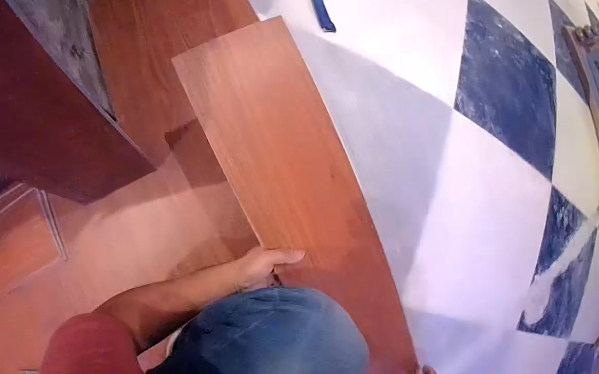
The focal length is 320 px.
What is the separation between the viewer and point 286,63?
47.1 centimetres

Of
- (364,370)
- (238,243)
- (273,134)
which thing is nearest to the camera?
(364,370)

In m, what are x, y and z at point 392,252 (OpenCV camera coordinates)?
(0.250, 0.173, 0.821)

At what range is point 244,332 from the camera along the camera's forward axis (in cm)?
28.7

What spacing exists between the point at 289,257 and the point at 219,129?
0.727 feet

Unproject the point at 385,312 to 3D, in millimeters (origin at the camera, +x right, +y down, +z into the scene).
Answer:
(162, 233, 552)

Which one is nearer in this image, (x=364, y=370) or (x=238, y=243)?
(x=364, y=370)

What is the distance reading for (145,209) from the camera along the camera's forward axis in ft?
2.129

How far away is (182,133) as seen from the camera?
2.308 ft

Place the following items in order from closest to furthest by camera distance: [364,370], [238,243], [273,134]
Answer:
[364,370], [273,134], [238,243]

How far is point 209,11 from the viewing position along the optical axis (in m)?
0.730

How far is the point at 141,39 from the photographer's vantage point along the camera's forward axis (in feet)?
2.354

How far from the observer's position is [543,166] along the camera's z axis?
1011 millimetres

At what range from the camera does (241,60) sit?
450 millimetres

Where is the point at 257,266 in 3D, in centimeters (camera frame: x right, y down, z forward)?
(-6.4, 12.1, 47.4)

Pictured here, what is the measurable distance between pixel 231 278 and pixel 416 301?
623 mm

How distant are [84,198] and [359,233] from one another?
0.573m

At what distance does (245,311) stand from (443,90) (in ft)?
2.868

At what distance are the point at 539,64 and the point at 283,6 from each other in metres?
1.161

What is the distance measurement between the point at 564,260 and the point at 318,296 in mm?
1400

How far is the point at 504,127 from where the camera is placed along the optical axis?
0.952 m
